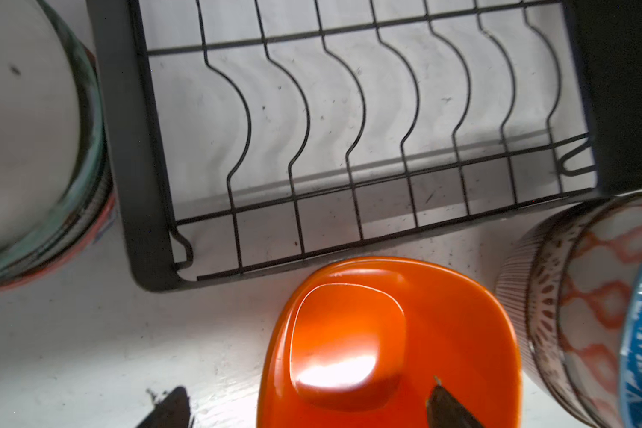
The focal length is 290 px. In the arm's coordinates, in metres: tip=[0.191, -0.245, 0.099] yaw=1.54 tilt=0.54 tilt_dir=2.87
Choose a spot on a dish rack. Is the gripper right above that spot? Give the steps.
Dish rack: at (327, 120)
Where the gripper would land: (283, 329)
Gap right in the image ≈ 0.027 m
Gap up in the image ≈ 0.124 m
Image right, in the arm's axes = (cos(yaw), sin(yaw)) = (cos(1.54), sin(1.54)) = (0.031, 1.000)
Image up, in the arm's axes = (-sin(yaw), cos(yaw)) = (-1.000, 0.031)
Move = gap right * image right + gap up * image up = 0.027 * (0.031, 1.000) + 0.124 * (-1.000, 0.031) = (-0.123, 0.031) m
Target = tip + move = (0.191, -0.245) + (-0.123, 0.031) = (0.068, -0.214) m
Length of the move = sqrt((-0.123)^2 + 0.031^2) = 0.127 m
Lined up (within 0.02 m)? 0.127 >= 0.02, so no
